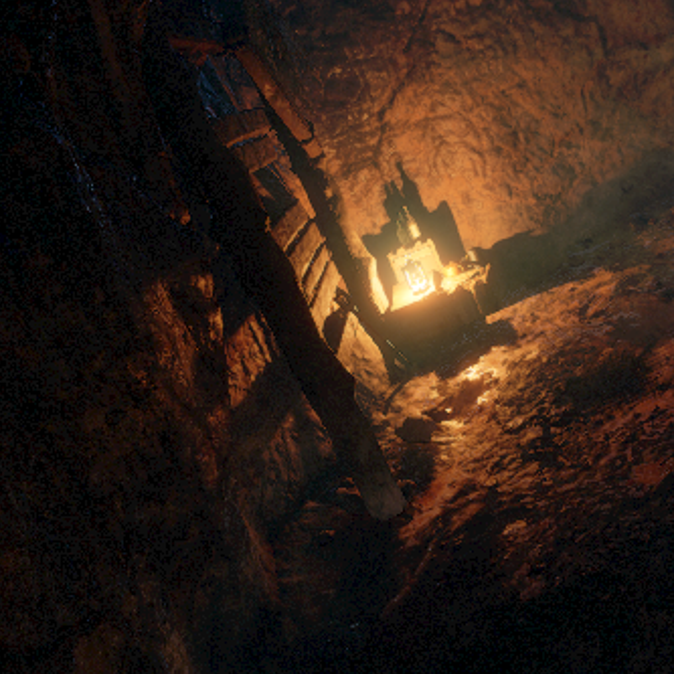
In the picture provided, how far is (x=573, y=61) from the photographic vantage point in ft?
27.7

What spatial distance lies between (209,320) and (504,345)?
137 inches

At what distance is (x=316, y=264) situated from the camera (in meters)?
6.89

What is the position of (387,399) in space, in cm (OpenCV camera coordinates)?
(59, 72, 725)

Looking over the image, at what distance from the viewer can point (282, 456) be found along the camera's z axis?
5.97m

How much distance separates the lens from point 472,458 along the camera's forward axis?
18.5 ft

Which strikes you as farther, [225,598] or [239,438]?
[239,438]

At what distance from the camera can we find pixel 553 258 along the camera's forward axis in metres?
8.44

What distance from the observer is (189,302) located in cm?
458

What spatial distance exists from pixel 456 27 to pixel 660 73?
284 centimetres

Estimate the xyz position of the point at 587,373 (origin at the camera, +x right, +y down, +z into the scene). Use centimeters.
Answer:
(235, 35, 583)

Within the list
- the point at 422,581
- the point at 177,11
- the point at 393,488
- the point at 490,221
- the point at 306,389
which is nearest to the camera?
the point at 422,581

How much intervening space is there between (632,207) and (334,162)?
14.4ft

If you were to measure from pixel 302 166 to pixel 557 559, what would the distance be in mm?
5178

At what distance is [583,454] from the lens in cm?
496

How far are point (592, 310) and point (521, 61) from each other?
3.70 m

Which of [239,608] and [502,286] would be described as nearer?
[239,608]

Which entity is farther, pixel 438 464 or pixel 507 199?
pixel 507 199

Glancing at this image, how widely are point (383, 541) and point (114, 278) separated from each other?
9.46 ft

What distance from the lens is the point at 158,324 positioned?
4.03m

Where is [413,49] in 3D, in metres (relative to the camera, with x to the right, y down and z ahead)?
(1.04, -3.76, 8.68)

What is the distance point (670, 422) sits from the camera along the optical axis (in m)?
4.81

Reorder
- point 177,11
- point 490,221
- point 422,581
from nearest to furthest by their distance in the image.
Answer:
point 422,581, point 177,11, point 490,221
